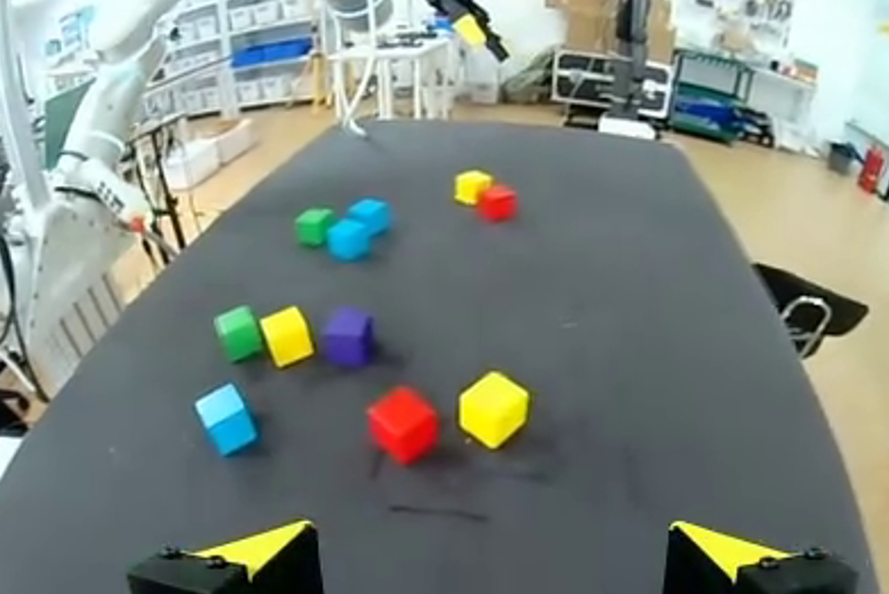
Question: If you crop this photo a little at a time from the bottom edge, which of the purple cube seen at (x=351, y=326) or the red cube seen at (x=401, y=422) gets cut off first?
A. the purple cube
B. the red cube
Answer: B. the red cube

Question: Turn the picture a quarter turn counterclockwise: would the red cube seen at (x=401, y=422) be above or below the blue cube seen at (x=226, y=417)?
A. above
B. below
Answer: A. above

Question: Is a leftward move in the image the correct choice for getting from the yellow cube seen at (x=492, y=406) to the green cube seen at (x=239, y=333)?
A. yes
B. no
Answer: A. yes

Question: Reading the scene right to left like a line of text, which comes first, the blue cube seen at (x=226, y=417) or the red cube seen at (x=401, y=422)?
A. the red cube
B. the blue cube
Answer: A. the red cube

